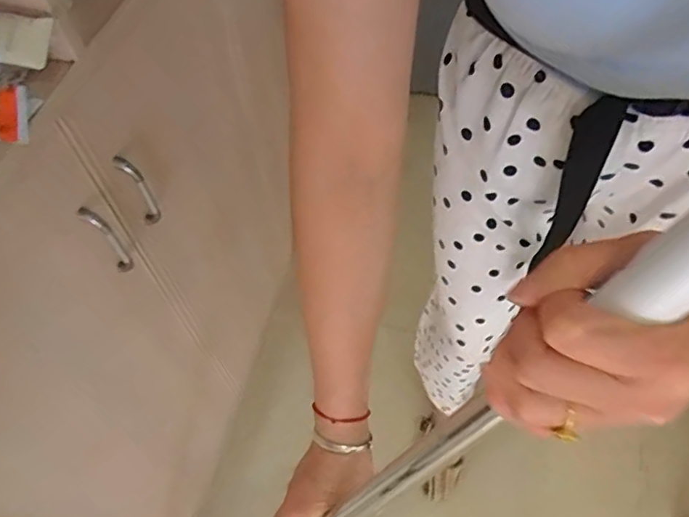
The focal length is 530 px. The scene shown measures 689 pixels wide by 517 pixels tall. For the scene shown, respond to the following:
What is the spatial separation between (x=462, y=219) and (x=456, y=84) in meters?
0.156

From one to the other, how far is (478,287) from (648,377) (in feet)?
1.463

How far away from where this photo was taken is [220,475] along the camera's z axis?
106.9cm

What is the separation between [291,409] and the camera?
119.5 centimetres

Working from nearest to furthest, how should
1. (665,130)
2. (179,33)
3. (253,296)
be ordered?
(665,130), (179,33), (253,296)

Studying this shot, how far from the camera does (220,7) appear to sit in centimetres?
76.8

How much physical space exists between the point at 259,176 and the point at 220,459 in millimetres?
586

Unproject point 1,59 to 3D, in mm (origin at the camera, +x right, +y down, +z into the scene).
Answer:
(-285, -165, 426)

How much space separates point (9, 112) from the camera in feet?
1.368

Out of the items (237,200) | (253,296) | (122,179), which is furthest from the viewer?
(253,296)

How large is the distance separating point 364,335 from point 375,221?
0.088 metres

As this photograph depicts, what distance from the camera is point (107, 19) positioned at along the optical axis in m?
0.518

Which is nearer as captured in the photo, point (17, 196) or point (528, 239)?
point (17, 196)

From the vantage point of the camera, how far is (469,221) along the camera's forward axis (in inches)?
23.48

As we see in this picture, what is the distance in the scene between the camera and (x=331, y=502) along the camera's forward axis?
0.411m

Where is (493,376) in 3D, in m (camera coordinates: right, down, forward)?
(0.071, 0.057, 0.263)

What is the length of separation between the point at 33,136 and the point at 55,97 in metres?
0.043

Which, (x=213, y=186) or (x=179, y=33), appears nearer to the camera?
(x=179, y=33)

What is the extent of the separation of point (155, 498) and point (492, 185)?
2.381 ft

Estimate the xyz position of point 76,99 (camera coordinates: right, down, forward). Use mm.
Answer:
(-254, -149, 490)

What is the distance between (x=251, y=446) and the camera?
112.9 cm

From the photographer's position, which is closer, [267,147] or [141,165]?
[141,165]

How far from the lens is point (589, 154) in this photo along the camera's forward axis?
421 mm
